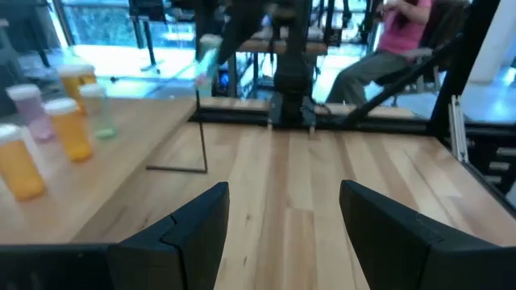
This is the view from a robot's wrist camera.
In image terms, to be aligned with the gripper, the pink bottle at (24, 93) must travel to the right.
The correct sideways move for the gripper to avoid the orange bottle at (61, 108) is to the right.
The vertical direction in the image that takes the gripper away from the pink bottle at (24, 93) is down.
